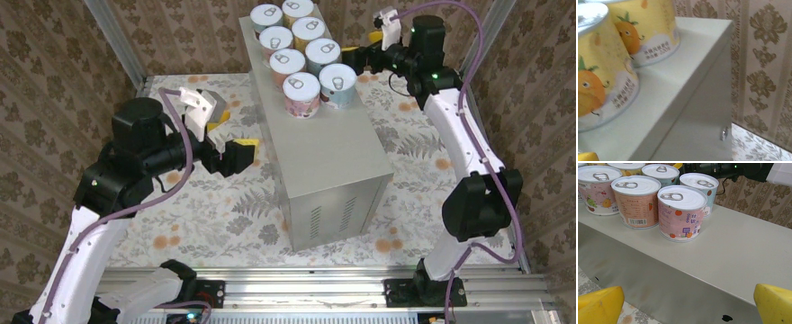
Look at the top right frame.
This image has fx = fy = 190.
**Question:** Where do I need to move, side to side and up and down, to be pointing at the yellow cans at 578,67?
A. right 66mm, then down 36mm B. left 66mm, then up 36mm C. right 66mm, then up 36mm D. left 66mm, then down 36mm
**Answer:** B

**Question:** Would a 50mm advance of the TCP along its approach vector fall short of the yellow cans at 578,67?
A. Yes B. No
**Answer:** B

